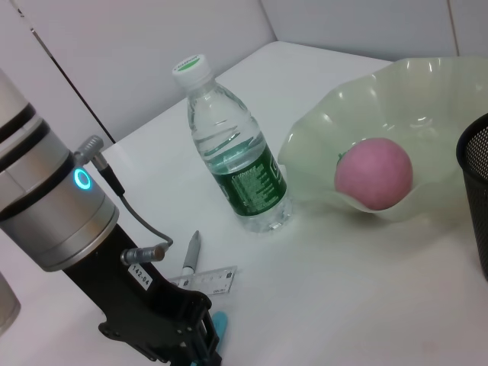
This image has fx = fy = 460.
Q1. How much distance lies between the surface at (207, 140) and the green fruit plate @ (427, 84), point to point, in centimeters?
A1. Just about 23.1 centimeters.

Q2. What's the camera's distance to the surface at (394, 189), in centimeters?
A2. I'd estimate 38.1 centimeters.

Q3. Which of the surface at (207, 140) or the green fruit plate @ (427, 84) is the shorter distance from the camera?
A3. The surface at (207, 140) is nearer.

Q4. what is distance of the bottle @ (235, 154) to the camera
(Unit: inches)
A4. Roughly 15.9 inches.

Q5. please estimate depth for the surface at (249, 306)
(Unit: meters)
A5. Looks like 0.394 meters.

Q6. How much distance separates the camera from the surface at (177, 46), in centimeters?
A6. Its depth is about 82.1 centimeters.

